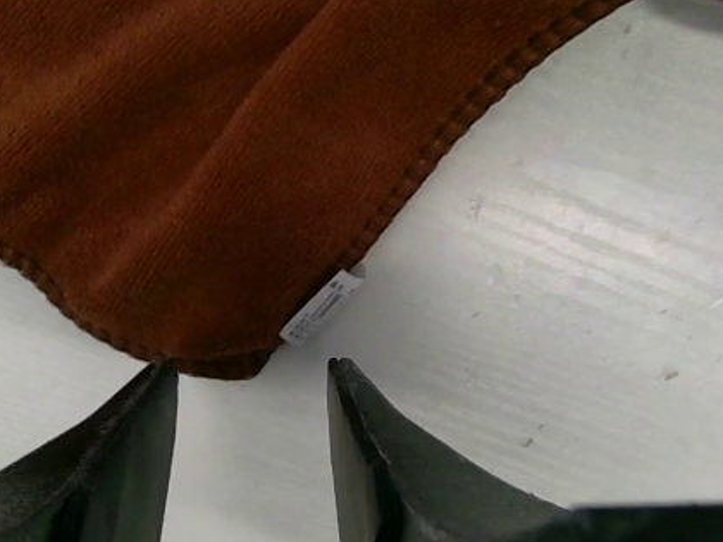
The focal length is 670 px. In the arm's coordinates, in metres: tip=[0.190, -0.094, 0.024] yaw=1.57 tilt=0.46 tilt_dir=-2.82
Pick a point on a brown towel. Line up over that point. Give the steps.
Brown towel: at (173, 69)
Where the gripper would land: (259, 351)
Offset right in the image ≈ -0.016 m
Offset up in the image ≈ 0.063 m
Image right, in the arm's axes = (cos(yaw), sin(yaw)) = (cos(1.57), sin(1.57)) = (0.001, 1.000)
Image up, in the arm's axes = (-sin(yaw), cos(yaw)) = (-1.000, 0.001)
Move = offset right * image right + offset up * image up = -0.016 * (0.001, 1.000) + 0.063 * (-1.000, 0.001) = (-0.063, -0.016) m
Goal = tip + move = (0.190, -0.094) + (-0.063, -0.016) = (0.127, -0.110) m
Length of the move = sqrt((-0.063)^2 + (-0.016)^2) = 0.065 m
Lined up before the move (within 0.02 m)? 0.065 >= 0.02, so no
